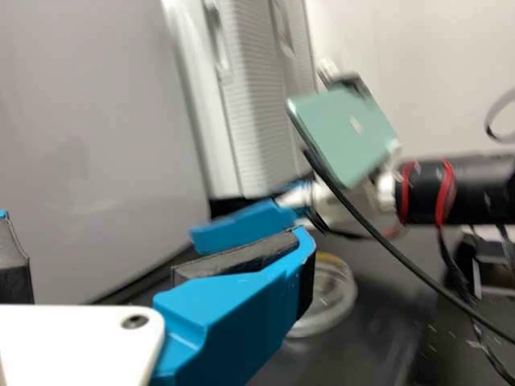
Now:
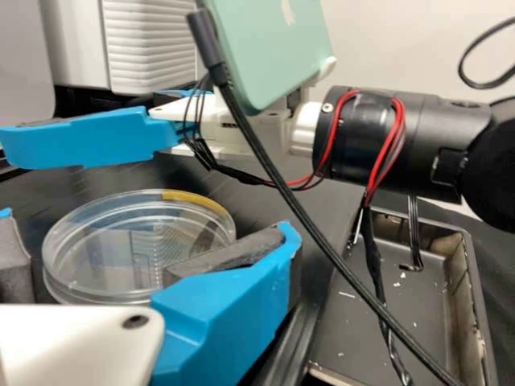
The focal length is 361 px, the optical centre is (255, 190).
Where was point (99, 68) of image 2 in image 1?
[234, 183]
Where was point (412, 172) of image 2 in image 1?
[471, 208]
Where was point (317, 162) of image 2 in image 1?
[399, 214]
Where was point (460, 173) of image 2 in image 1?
[507, 204]
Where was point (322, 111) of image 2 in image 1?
[395, 180]
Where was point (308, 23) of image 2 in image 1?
[374, 126]
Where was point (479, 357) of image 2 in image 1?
out of view
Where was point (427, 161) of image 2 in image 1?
[480, 199]
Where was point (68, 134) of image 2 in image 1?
[231, 226]
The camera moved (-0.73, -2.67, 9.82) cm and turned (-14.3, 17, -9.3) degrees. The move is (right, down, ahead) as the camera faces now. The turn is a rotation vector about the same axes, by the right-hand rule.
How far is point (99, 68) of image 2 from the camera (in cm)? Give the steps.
Same point in image 1: (234, 183)
Lens distortion: small
Without the rotation = (234, 183) rotated by (14.3, -17, 9.3) degrees = (127, 74)
Shift in x = 127 - 99 = 28 px
Pixels from centre = 127 - 255 = -128 px
Depth = (focal length * move right - pixels from centre * move ahead) / shift = (361 * (-0.73) - (-128) * 9.82) / 28 = (-263.53 - (-1256.96)) / 28 = 993.43 / 28 = 35.5 cm
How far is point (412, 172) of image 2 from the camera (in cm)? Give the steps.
Same point in image 1: (471, 208)
Lens distortion: small
Without the rotation = (471, 208) rotated by (14.3, -17, 9.3) degrees = (347, 143)
Shift in x = 347 - 412 = -65 px
Pixels from centre = 347 - 255 = 92 px
Depth = (focal length * move right - pixels from centre * move ahead) / shift = (361 * (-0.73) - 92 * 9.82) / (-65) = (-263.53 - 903.44) / (-65) = -1166.97 / (-65) = 18.0 cm
